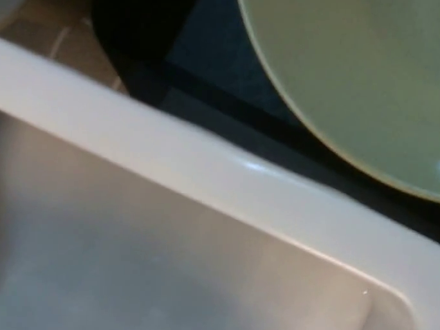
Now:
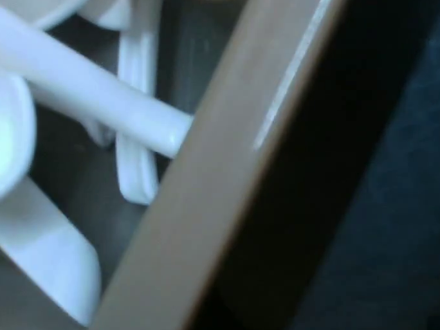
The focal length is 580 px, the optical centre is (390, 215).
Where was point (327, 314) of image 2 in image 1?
[196, 44]
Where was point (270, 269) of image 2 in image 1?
[163, 17]
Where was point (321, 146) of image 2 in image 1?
out of view
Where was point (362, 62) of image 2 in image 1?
out of view
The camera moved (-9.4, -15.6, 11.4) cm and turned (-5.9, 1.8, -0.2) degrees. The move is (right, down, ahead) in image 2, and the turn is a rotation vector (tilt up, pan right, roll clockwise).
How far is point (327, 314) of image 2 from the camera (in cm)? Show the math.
In image 1: (196, 44)
Lens distortion: small
Corrected for the turn = (196, 44) rotated by (5.9, -1.8, 0.2) degrees = (169, -26)
Disparity in y = -26 - 314 = -340 px
Pixels from centre = -26 - 215 = -241 px
Depth = (focal length * move down - pixels from centre * move ahead) / disparity = (580 * (-15.6) - (-241) * 11.4) / (-340) = (-9048 - (-2747.4)) / (-340) = -6300.6 / (-340) = 18.5 cm
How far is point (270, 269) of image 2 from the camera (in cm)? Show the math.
In image 1: (163, 17)
Lens distortion: small
Corrected for the turn = (163, 17) rotated by (5.9, -1.8, 0.2) degrees = (132, -56)
Disparity in y = -56 - 269 = -325 px
Pixels from centre = -56 - 215 = -271 px
Depth = (focal length * move down - pixels from centre * move ahead) / disparity = (580 * (-15.6) - (-271) * 11.4) / (-325) = (-9048 - (-3089.4)) / (-325) = -5958.6 / (-325) = 18.3 cm
